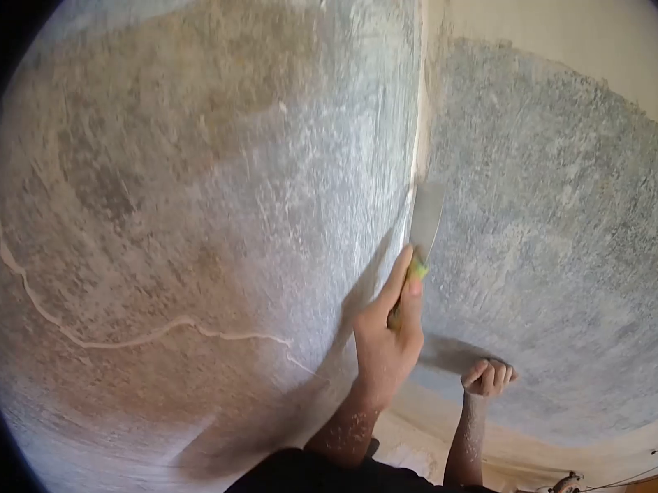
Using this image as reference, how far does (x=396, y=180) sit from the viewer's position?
231mm

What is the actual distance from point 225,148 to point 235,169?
0.01m

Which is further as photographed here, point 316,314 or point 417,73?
point 316,314

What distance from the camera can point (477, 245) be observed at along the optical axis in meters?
0.24

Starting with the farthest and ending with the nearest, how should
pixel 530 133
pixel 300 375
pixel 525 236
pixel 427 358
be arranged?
pixel 427 358
pixel 300 375
pixel 525 236
pixel 530 133

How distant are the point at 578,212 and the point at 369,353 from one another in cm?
24.4

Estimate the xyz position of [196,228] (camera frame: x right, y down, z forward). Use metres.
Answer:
(-0.060, -0.008, 0.104)

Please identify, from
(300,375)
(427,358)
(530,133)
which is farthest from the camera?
(427,358)

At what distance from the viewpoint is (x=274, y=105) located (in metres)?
0.10

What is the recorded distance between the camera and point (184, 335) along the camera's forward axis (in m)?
0.12

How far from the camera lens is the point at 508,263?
0.745 feet

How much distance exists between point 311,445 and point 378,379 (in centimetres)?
21.4

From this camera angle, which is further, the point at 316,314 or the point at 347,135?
the point at 316,314

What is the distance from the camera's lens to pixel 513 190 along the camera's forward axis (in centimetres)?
18.1

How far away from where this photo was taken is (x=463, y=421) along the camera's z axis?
352 millimetres

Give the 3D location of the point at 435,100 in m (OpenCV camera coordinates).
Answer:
(0.091, -0.132, 0.183)

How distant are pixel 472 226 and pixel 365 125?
0.16 metres

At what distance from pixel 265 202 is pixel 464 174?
7.31 inches

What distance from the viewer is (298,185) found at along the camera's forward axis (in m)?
0.14

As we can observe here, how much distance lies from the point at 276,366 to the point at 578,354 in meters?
0.40

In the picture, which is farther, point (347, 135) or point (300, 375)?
point (300, 375)

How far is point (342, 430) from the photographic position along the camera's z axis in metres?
0.27

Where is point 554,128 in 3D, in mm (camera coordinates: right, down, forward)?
(172, -98, 121)
